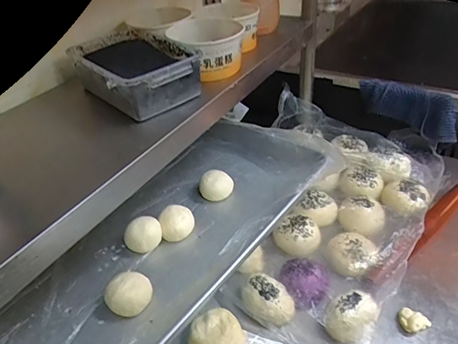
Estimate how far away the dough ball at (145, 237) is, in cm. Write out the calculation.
Edge pixels: (123, 235), (162, 234)
Actual size ≈ 5.5 cm
Apparent size = √((162 - 123)² + (235 - 234)²) = 39 px
Focal length ≈ 390 px
Distance from the camera = focal length × actual size / apparent size = 390 × 5.5 / 39 = 55.0 cm
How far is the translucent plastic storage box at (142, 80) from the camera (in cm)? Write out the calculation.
Edge pixels: (66, 54), (200, 54)
Actual size ≈ 21.5 cm
Apparent size = 200 - 66 = 134 px
Distance from the camera = focal length × actual size / apparent size = 390 × 21.5 / 134 = 62.6 cm
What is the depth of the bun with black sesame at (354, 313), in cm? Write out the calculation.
Edge pixels: (324, 316), (378, 316)
Actual size ≈ 8.0 cm
Apparent size = 378 - 324 = 54 px
Distance from the camera = focal length × actual size / apparent size = 390 × 8.0 / 54 = 57.8 cm
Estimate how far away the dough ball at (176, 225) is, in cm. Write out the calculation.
Edge pixels: (175, 204), (175, 242)
Actual size ≈ 5.7 cm
Apparent size = 242 - 204 = 38 px
Distance from the camera = focal length × actual size / apparent size = 390 × 5.7 / 38 = 58.5 cm
